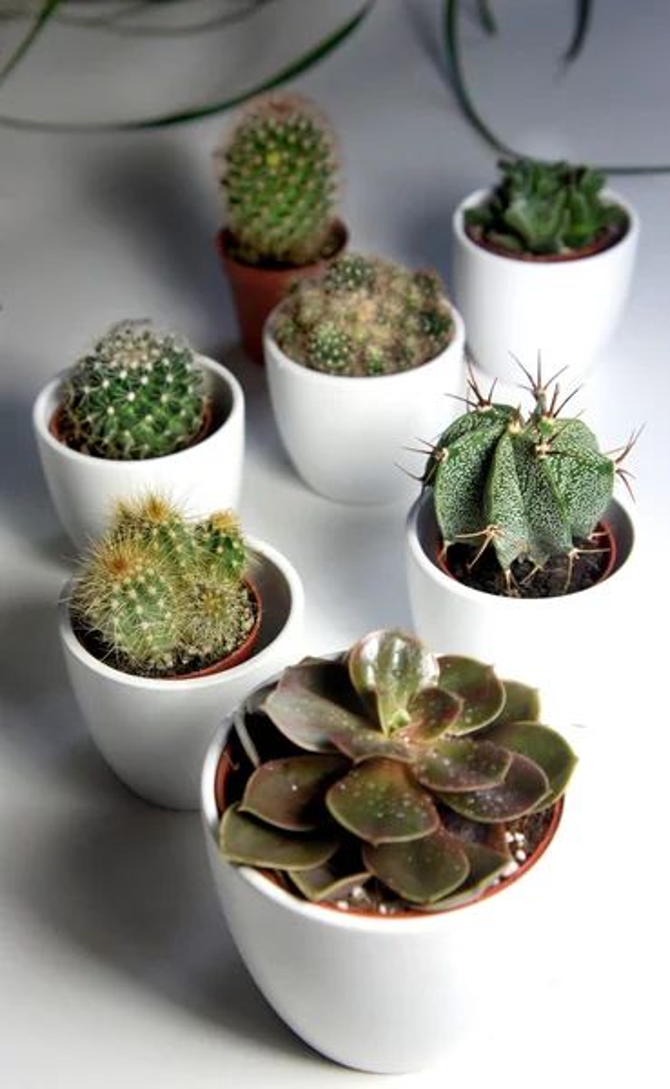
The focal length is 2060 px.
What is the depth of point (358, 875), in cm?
50.6
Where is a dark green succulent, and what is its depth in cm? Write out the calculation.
Position in the image: (391, 775)
Opposite edges: (227, 794), (572, 754)
Size in pixels = √((572 - 227)² + (794 - 754)²) = 347 px
True size ≈ 8.8 cm
Distance = focal length · true size / size in pixels = 2060 · 8.8 / 347 = 52.2 cm
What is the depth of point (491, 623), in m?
0.632
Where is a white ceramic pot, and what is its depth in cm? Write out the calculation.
Position in the image: (387, 959)
Opposite edges: (231, 930), (543, 984)
Size in pixels = √((543 - 231)² + (984 - 930)²) = 317 px
True size ≈ 8.0 cm
Distance = focal length · true size / size in pixels = 2060 · 8.0 / 317 = 52.0 cm
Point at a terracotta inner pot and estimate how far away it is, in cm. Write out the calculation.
Position in the image: (400, 913)
Opposite edges: (218, 812), (523, 873)
Size in pixels = √((523 - 218)² + (873 - 812)²) = 311 px
True size ≈ 8.2 cm
Distance = focal length · true size / size in pixels = 2060 · 8.2 / 311 = 54.3 cm
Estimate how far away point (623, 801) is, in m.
0.640
